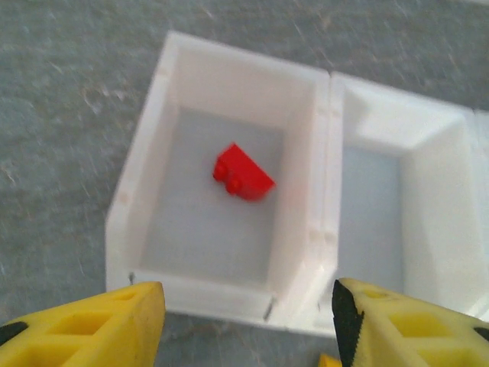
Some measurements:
Prompt: What's the sideways direction that gets the gripper clear of the white tray at (230, 258)?
Response: Right.

Prompt: Direction in the image for moving the white tray at (230, 258) to the small red lego at (247, 181)? Answer up or down.
Response: Up.

